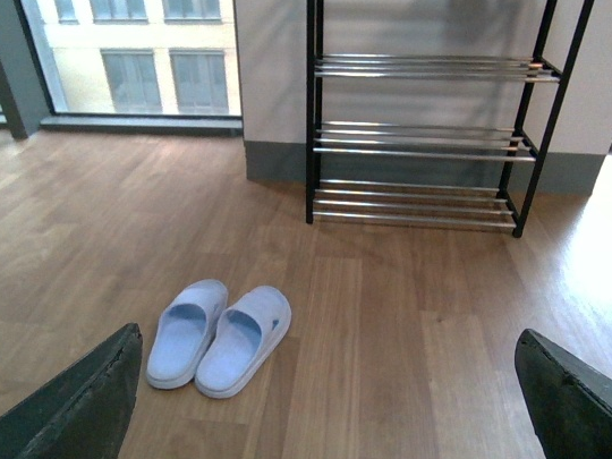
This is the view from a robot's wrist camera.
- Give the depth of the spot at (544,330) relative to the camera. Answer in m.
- Somewhere near 0.804 m.
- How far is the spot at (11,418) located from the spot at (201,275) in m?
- 0.888 m
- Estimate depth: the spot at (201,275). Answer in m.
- Around 0.935 m.
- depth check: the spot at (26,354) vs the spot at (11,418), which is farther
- The spot at (26,354), I'd say.
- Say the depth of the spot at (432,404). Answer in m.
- About 0.683 m from the camera.
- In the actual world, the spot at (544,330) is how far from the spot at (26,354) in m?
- It's about 0.907 m.
